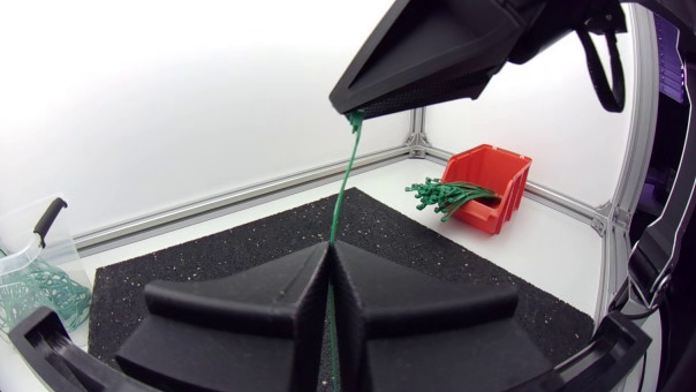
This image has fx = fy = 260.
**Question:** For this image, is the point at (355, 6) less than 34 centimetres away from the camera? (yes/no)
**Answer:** no

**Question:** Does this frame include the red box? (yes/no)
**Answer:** yes

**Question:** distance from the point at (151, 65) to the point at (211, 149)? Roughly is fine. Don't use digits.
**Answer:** twenty-three centimetres

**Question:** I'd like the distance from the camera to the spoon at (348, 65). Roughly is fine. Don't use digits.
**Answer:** no spoon in this image

